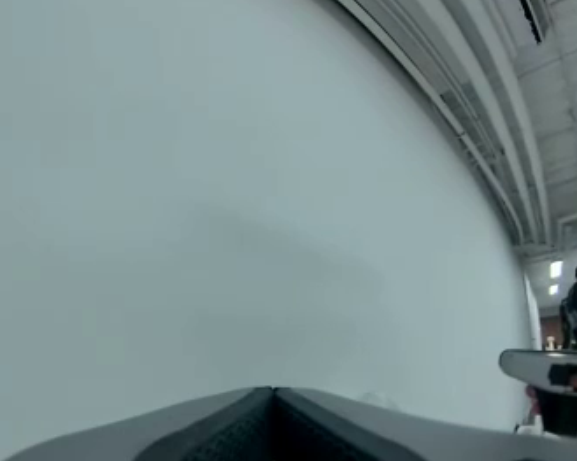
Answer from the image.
In camera coordinates, the spot at 325,72 has a depth of 70.6 centimeters.
The depth of the spot at 467,354 is 84.1 centimeters.
The real-world distance between the spot at 467,354 and the spot at 137,328 is approximately 109.2 centimeters.
In this image, the depth of the spot at 137,328 is roughly 23.8 centimeters.
Between the spot at 272,298 and the spot at 505,239, the more distant from the lens is the spot at 505,239.
